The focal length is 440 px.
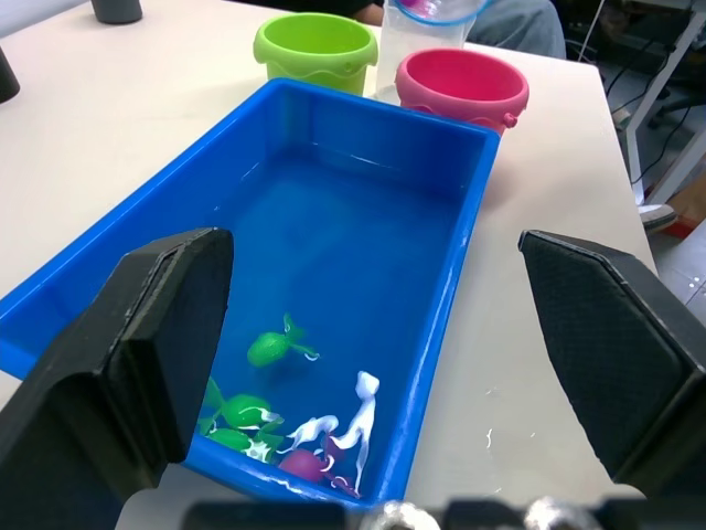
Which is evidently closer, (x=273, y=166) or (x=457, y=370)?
(x=457, y=370)

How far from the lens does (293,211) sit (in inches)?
13.54

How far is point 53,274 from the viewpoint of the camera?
200 mm

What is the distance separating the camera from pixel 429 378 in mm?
184

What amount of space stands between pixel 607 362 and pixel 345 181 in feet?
1.06

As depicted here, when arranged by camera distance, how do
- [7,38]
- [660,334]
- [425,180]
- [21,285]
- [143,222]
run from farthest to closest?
[7,38]
[425,180]
[143,222]
[21,285]
[660,334]

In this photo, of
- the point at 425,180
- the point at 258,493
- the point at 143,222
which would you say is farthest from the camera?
the point at 425,180

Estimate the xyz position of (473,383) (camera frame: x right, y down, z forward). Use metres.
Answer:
(0.072, 0.072, 0.257)

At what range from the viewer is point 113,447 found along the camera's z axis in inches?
2.37

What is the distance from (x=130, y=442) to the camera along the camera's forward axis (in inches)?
2.40

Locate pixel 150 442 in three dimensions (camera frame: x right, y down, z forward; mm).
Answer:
(-30, 27, 64)

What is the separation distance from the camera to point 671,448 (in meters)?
0.06

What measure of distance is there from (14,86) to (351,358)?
484 millimetres

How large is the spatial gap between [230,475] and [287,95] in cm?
29.7

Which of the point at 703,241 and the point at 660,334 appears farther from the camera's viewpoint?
the point at 703,241

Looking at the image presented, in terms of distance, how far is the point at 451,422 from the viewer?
23.9cm

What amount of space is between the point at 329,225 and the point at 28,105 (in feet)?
1.22

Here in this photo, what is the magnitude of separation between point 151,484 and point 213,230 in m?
0.05

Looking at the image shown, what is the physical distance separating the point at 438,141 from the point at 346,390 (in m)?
0.21

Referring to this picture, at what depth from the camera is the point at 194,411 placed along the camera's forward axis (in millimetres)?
73

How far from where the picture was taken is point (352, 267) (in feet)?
1.00

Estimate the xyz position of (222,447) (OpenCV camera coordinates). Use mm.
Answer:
(-47, 67, 155)

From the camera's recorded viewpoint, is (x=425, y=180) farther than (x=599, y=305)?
Yes
